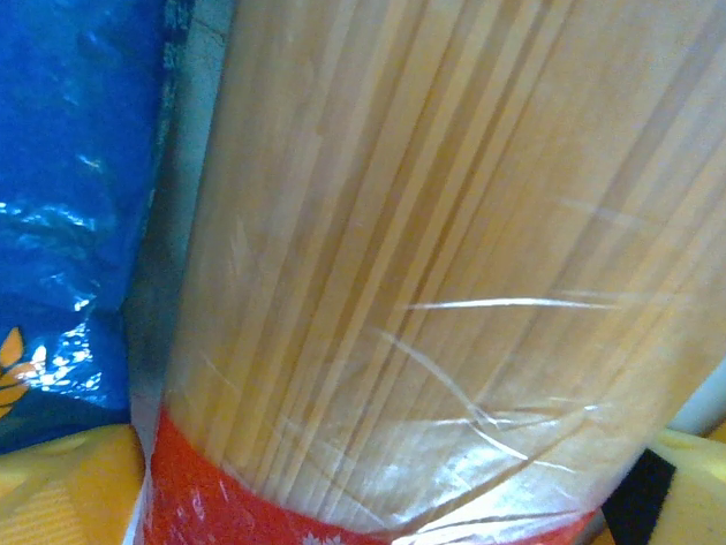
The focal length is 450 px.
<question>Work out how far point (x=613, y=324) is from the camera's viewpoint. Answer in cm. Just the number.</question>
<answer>6.0</answer>
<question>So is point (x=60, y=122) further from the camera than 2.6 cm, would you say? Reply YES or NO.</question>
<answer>YES.</answer>
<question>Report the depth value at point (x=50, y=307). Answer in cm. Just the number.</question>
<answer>6.4</answer>
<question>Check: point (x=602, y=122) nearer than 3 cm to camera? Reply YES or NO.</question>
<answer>NO.</answer>
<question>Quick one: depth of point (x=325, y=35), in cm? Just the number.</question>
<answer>5.0</answer>
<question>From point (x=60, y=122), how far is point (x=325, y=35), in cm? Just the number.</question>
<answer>3.4</answer>
